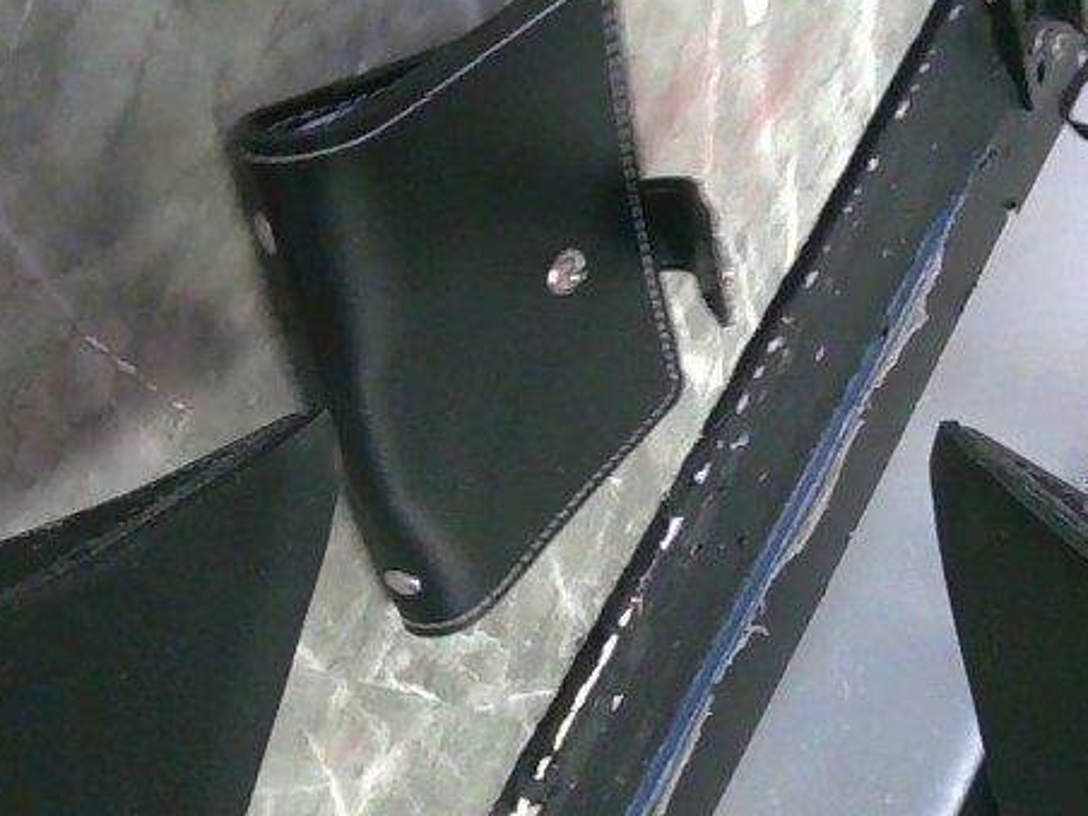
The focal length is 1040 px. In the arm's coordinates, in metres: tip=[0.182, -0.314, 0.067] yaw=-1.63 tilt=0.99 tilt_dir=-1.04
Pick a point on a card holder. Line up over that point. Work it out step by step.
Card holder: at (468, 229)
Going straight down, the gripper lands at: (436, 362)
Gap right in the image ~ 0.008 m
Gap up in the image ~ 0.021 m
Image right, in the arm's axes = (cos(yaw), sin(yaw)) = (cos(-1.63), sin(-1.63)) = (-0.059, -0.998)
Image up, in the arm's axes = (-sin(yaw), cos(yaw)) = (0.998, -0.059)
Move = gap right * image right + gap up * image up = 0.008 * (-0.059, -0.998) + 0.021 * (0.998, -0.059) = (0.020, -0.009) m
New position = tip + move = (0.182, -0.314) + (0.020, -0.009) = (0.202, -0.323) m
Length of the move = sqrt(0.020**2 + (-0.009)**2) = 0.022 m
Lined up already (within 0.02 m)? 0.022 >= 0.02, so no
